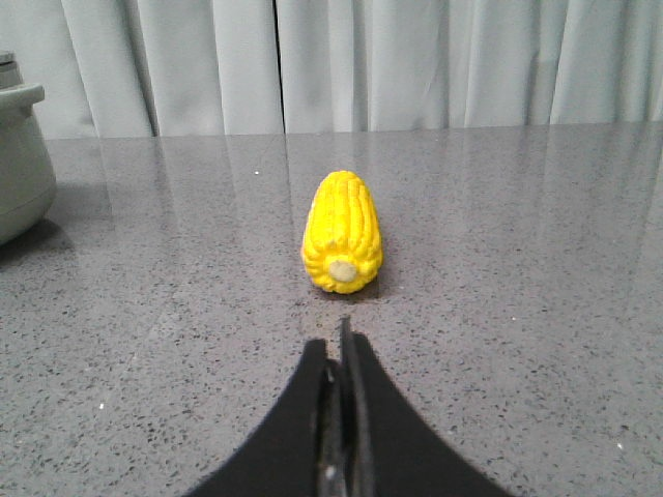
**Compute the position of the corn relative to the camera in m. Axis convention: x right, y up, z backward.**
0.008, 0.002, -0.307

